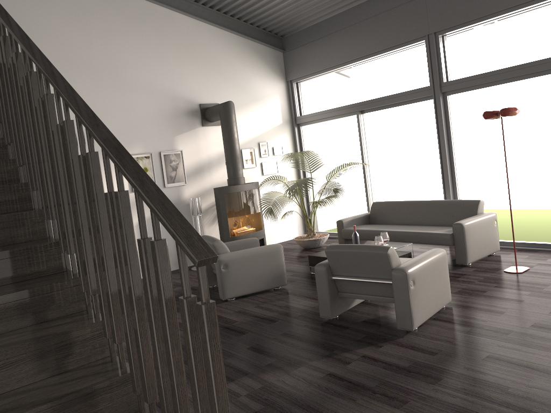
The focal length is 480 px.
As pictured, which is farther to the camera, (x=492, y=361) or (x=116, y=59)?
(x=116, y=59)

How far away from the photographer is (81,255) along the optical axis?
7.72ft

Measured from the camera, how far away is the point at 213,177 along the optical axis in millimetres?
8240

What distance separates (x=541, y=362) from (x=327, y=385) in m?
1.41

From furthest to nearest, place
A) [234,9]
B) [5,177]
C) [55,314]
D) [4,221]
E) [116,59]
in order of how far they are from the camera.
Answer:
[234,9] → [116,59] → [5,177] → [4,221] → [55,314]

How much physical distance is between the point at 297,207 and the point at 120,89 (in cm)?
399

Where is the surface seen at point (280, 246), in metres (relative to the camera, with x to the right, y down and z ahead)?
(0.06, 0.70, 5.74)

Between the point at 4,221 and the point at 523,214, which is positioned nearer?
the point at 4,221

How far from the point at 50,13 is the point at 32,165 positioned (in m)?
4.78

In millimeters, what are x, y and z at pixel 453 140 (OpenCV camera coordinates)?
(2569, -693, 6887)

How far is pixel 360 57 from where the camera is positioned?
25.8 feet

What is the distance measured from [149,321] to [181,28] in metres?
7.08

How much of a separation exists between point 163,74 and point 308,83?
319 cm

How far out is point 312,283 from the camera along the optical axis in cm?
582

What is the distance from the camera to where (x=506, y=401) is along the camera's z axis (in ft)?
8.92

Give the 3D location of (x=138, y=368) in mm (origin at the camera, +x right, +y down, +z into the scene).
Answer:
(-560, 734, 1944)

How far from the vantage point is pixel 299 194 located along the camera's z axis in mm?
9136

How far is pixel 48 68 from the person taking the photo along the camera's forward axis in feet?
7.76

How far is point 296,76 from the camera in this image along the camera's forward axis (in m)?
9.10

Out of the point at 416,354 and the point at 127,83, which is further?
the point at 127,83

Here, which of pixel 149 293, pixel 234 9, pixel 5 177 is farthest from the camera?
pixel 234 9

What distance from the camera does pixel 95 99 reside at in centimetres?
704

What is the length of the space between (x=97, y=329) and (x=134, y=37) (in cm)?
619
